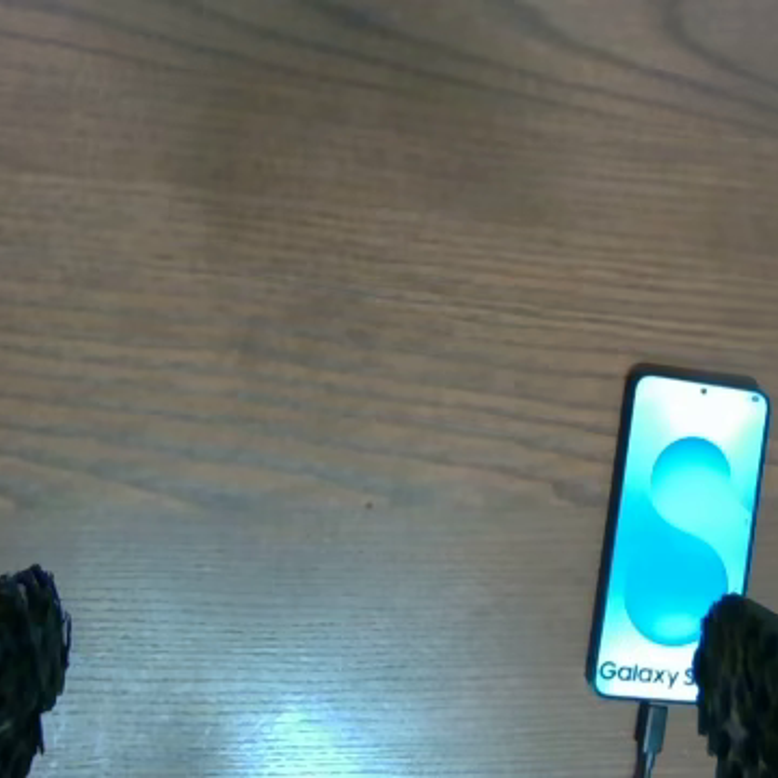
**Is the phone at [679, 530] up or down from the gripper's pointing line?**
Down

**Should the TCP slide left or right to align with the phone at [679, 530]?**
Right

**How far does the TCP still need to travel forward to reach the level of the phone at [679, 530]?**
20.5 centimeters

